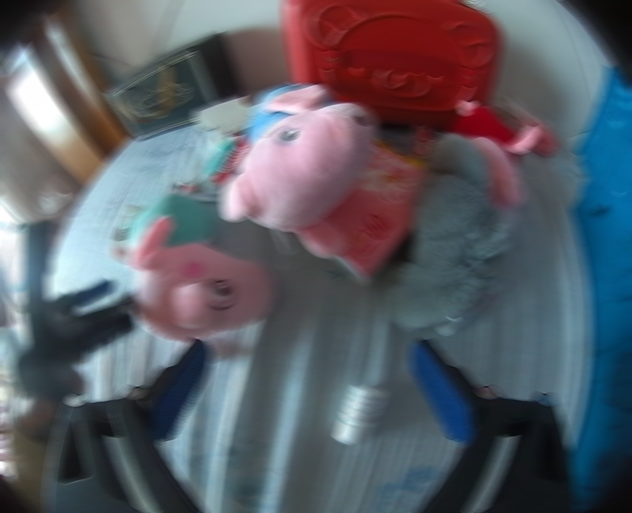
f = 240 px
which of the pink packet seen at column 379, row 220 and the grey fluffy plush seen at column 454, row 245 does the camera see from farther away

pink packet

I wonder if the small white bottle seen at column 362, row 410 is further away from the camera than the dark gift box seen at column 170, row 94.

No.

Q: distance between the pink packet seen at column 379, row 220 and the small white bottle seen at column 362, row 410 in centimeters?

15.8

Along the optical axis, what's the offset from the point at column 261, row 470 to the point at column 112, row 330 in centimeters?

-3.7

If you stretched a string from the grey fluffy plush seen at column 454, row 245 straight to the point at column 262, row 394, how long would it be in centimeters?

21.0

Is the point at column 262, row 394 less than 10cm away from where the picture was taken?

No.

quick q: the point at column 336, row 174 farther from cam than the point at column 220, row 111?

No.

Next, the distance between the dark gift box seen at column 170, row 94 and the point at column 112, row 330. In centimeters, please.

45.9

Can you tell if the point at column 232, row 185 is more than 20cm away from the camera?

No.

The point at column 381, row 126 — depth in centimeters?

31.0

